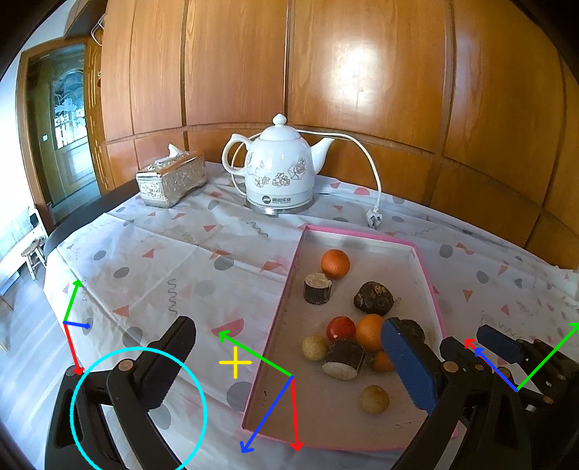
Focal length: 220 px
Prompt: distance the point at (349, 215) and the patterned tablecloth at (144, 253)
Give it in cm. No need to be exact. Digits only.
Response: 41

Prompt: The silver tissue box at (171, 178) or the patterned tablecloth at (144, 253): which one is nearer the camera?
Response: patterned tablecloth

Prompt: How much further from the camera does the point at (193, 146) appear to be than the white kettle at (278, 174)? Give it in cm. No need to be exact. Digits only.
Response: 26

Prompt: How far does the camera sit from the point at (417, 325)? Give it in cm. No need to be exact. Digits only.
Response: 20

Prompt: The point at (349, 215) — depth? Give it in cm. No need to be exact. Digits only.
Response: 45

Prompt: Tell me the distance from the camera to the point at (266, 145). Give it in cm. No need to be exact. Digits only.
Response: 39

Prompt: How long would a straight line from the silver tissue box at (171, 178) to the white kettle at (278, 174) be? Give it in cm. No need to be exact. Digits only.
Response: 27

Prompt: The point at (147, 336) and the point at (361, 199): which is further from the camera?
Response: point at (361, 199)

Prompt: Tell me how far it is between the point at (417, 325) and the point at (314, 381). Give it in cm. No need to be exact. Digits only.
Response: 13

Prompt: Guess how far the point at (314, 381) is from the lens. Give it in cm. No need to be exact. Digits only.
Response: 18

